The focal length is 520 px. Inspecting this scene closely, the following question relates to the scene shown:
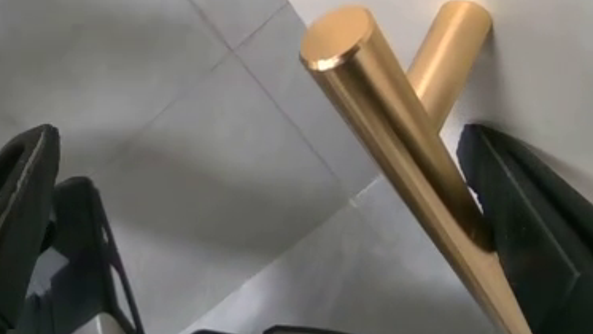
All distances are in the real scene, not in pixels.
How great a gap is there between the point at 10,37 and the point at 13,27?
1.3 cm

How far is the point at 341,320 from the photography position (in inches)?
33.24

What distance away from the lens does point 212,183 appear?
2.576ft

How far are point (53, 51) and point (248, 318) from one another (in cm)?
58.8

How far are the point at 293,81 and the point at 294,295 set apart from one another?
1.275 feet

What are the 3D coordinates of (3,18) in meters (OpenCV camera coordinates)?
(-0.318, -0.162, 0.524)

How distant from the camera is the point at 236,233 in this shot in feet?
2.852

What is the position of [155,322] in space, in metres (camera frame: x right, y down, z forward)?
(-0.269, 0.294, 0.967)

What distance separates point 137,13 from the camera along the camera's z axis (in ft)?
1.883

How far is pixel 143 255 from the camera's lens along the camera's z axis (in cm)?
84.8

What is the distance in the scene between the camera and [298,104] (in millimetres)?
738

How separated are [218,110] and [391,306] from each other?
0.394 meters

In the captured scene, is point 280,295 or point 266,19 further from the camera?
point 280,295

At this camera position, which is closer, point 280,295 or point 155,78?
point 155,78

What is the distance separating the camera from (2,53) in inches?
21.61

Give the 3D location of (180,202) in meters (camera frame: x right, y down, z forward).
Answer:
(-0.181, 0.055, 0.796)

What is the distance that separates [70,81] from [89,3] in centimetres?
10.5

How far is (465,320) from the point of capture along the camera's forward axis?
2.460 feet

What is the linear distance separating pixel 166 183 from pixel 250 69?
0.718 feet

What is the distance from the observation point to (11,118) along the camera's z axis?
613mm

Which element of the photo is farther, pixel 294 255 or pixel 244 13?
pixel 294 255
